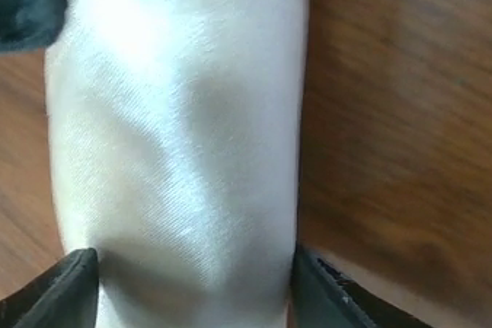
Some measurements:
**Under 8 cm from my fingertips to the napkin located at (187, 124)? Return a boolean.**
True

